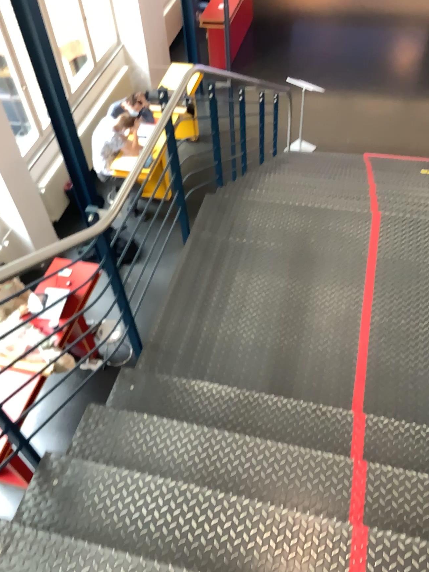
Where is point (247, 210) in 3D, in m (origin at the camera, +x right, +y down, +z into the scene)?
(0.22, -0.50, 3.51)

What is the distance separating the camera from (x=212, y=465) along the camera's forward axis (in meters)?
2.04

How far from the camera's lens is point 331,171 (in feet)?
14.3

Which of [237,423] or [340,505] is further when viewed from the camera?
[237,423]

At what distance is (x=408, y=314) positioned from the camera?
2.85 meters

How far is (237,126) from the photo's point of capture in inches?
169

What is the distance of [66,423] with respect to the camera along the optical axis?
2.19m

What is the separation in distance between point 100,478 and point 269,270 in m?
1.65

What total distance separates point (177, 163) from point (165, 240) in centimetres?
48

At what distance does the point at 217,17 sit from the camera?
393 cm

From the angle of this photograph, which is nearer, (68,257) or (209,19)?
(68,257)

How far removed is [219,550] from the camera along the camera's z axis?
1687 millimetres

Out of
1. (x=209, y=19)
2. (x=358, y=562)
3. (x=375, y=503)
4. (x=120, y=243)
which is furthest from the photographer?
(x=209, y=19)

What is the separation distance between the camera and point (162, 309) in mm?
2998

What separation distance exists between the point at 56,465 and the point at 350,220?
234 centimetres

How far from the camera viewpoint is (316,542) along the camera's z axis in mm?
1694

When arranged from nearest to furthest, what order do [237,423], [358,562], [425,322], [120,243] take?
[358,562] < [237,423] < [120,243] < [425,322]

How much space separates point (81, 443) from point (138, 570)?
2.27 feet

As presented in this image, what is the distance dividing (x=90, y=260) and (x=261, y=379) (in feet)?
3.38

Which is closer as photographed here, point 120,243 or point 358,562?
point 358,562

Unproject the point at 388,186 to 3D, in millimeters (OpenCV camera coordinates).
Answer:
(1404, -807, 4279)

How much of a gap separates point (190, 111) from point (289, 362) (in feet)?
5.83

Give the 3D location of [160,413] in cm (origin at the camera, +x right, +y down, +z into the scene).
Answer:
(-24, 56, 232)
